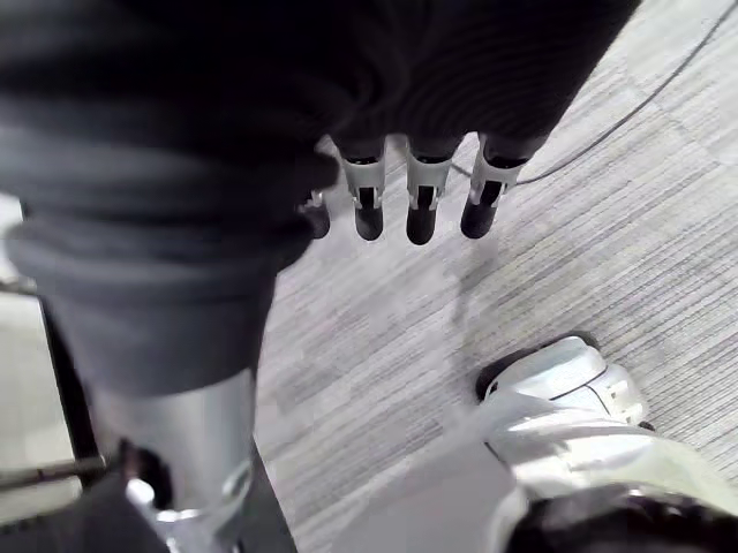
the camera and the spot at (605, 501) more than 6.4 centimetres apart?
Yes
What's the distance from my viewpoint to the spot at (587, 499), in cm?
13.7 centimetres
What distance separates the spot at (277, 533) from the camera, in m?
0.606 metres
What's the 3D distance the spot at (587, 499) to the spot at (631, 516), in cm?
1.5 centimetres
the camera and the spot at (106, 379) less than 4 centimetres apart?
No
